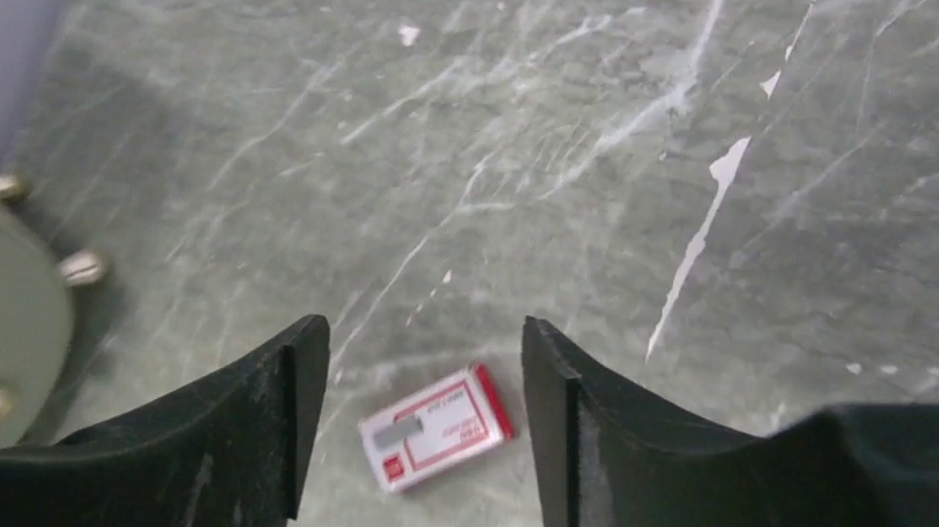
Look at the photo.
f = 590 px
Question: How much is the width of the small red-and-white box @ (449,423)?
[A] 4cm [B] 6cm [C] 2cm [D] 1cm
Answer: A

Question: How far away from the viewer does the small red-and-white box @ (449,423) sit?
[A] 43cm [B] 27cm
Answer: B

